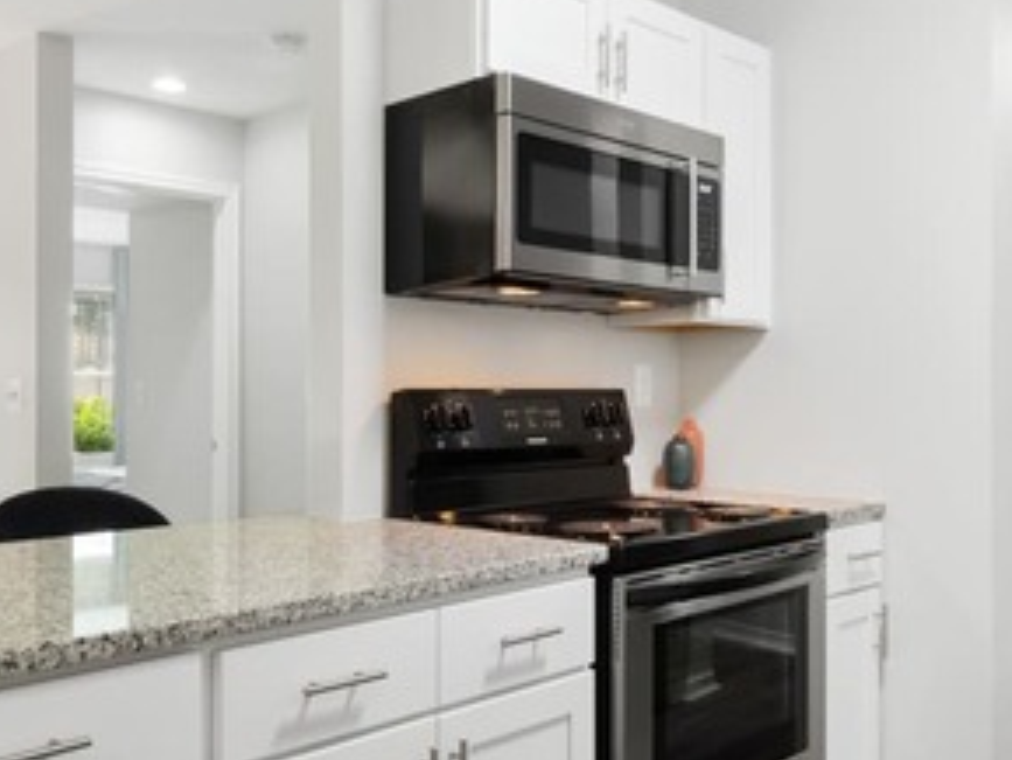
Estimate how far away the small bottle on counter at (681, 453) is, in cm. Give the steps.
Endpoints: (687, 417), (687, 491)
Real span ~ 20.7 cm
Apparent span = 491 - 417 = 74 px
Focal length ~ 1130 px
Depth = focal length * real span / apparent span = 1130 * 20.7 / 74 = 316.1 cm
